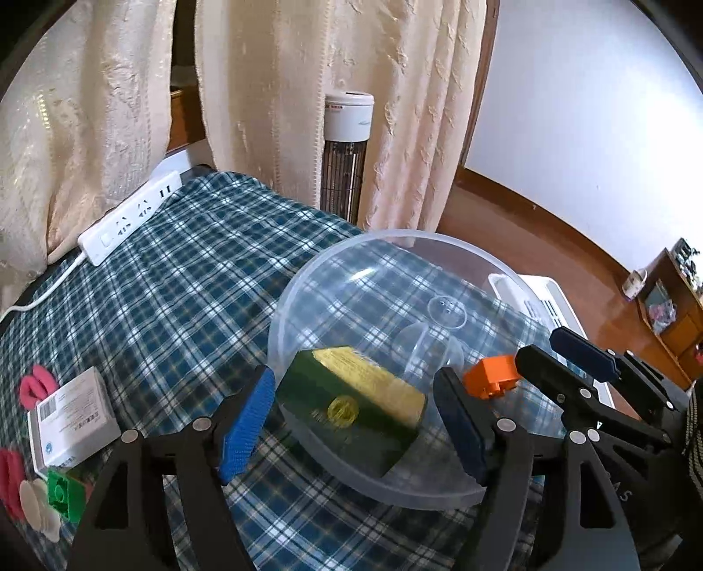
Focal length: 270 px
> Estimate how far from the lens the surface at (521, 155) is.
Approximately 171 cm
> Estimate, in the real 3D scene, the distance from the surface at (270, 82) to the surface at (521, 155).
Approximately 224 cm
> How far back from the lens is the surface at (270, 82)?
Approximately 32 cm
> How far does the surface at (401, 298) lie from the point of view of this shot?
Approximately 24 cm
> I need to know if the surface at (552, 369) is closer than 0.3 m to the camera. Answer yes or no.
Yes
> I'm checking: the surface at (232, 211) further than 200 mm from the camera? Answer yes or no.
Yes
